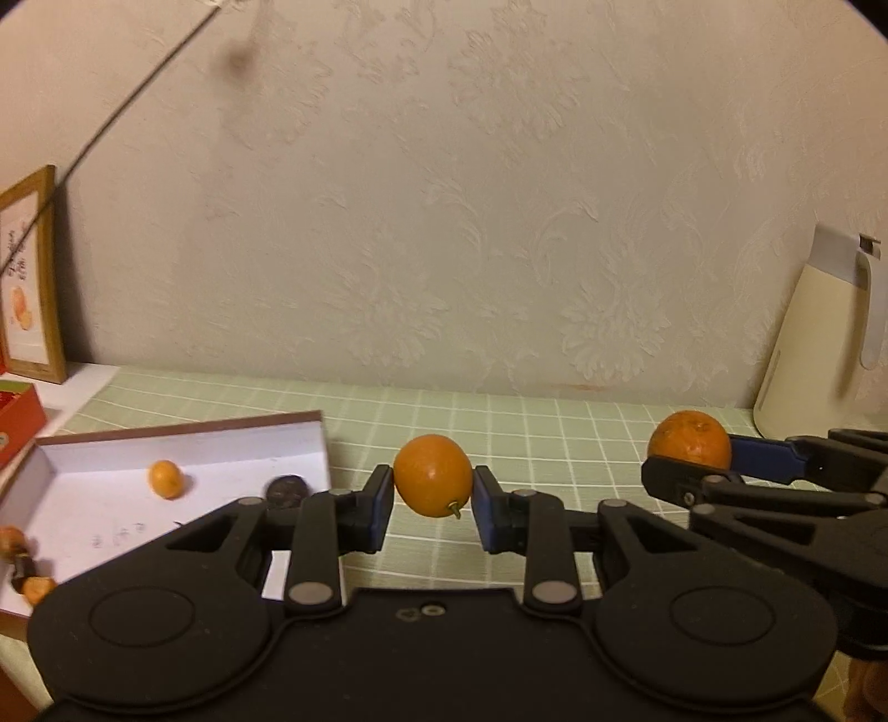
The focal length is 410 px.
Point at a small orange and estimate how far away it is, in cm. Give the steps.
Location: (433, 472)
Edge pixels: (432, 434), (432, 517)
Size in pixels = 517 - 434 = 83 px
Real size ≈ 3.1 cm
Distance = focal length · real size / size in pixels = 410 · 3.1 / 83 = 15.3 cm
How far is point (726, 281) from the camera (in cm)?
40.0
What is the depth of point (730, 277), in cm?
39.7
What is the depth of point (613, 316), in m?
0.440
